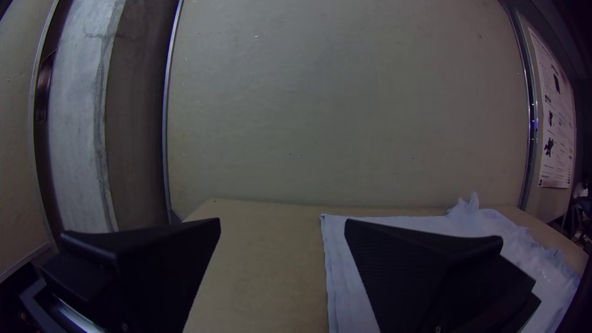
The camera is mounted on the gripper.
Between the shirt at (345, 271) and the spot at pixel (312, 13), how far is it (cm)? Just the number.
63.1
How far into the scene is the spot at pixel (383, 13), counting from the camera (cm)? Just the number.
46.3
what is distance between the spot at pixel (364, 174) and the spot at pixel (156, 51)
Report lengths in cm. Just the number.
73.1
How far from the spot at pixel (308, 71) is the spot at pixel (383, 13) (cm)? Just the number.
32.4
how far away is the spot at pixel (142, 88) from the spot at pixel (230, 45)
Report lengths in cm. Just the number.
28.7
